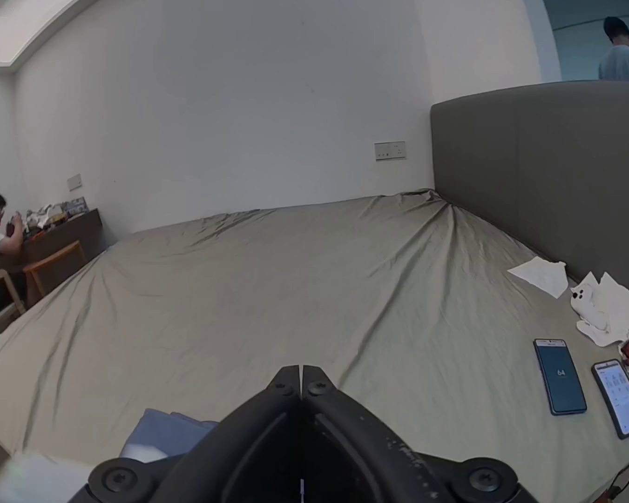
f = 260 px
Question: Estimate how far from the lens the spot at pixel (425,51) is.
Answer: About 111.7 centimeters

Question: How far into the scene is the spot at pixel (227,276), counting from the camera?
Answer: About 77.9 centimeters

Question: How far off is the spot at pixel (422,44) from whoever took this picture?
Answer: About 110.0 centimeters

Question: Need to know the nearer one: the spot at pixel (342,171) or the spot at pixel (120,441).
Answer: The spot at pixel (120,441)

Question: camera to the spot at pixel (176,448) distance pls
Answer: About 27.6 centimeters

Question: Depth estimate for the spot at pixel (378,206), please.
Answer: About 125.9 centimeters

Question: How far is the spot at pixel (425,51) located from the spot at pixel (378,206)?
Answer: About 96.0 centimeters

